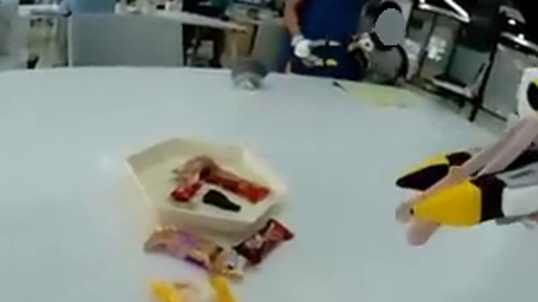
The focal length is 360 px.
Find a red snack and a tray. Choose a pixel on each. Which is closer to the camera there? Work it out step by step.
Red snack: pixel (260, 242), depth ≈ 40.1 cm
Tray: pixel (153, 165), depth ≈ 49.2 cm
Comparison: 40.1 < 49.2
Closer to the camera: red snack
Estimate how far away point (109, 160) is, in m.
0.509
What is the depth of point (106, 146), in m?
0.542
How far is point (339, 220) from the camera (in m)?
0.501
